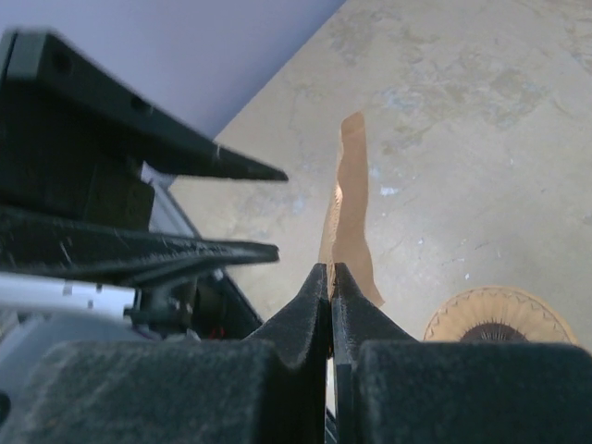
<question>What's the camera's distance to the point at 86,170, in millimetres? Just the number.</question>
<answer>189</answer>
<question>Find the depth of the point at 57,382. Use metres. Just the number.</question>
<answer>0.034</answer>
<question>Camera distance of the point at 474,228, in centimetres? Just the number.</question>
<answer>47.2</answer>
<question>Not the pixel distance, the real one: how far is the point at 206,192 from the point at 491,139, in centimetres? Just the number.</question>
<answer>45.2</answer>
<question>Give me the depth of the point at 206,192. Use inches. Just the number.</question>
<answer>27.4</answer>
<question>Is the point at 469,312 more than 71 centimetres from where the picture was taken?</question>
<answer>no</answer>
